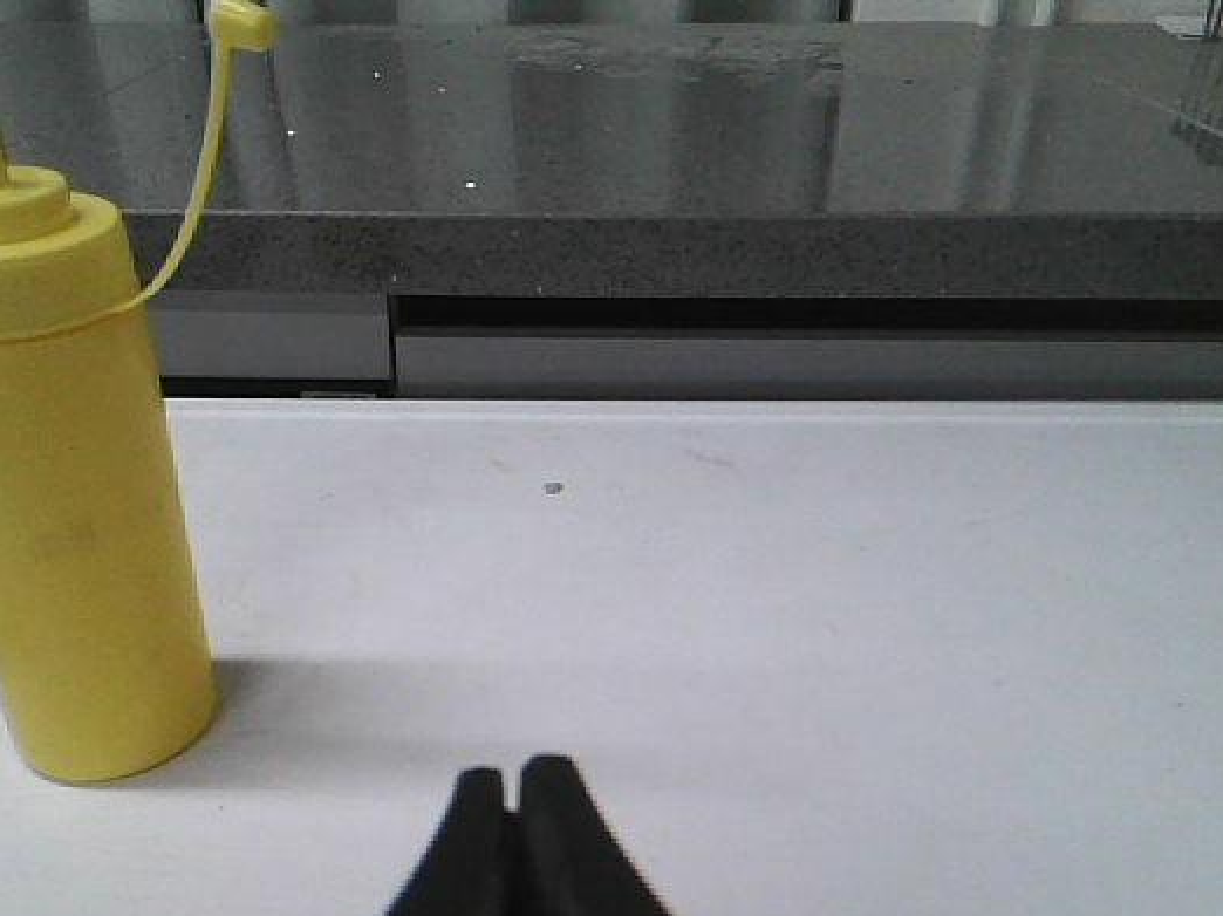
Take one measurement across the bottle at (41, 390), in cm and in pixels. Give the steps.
Physical size ≈ 17.3 cm
Edges: (37, 769), (44, 169)
Size in pixels = √((44 − 37)² + (769 − 169)²) = 600 px
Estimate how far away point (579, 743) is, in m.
0.366
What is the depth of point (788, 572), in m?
0.446
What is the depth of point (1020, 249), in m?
0.524
